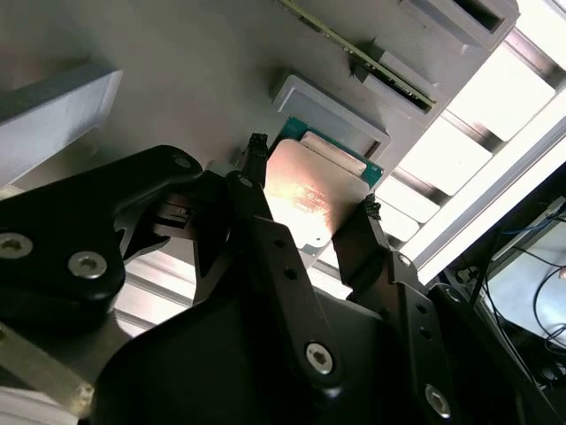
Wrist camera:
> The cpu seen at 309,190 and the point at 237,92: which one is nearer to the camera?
cpu seen at 309,190
